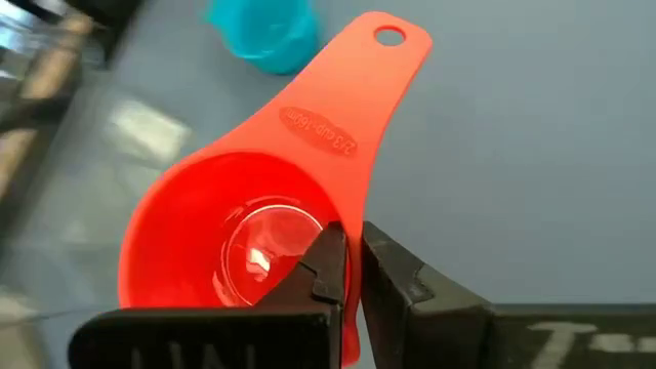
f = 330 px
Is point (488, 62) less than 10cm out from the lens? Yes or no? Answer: no
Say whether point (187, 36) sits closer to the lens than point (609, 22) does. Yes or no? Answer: no
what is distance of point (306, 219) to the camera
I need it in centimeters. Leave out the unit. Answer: 13
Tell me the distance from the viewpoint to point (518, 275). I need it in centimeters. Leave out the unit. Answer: 18
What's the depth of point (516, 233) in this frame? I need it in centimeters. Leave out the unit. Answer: 18
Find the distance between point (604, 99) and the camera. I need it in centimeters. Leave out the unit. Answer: 18
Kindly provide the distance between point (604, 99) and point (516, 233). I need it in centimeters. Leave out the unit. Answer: 8
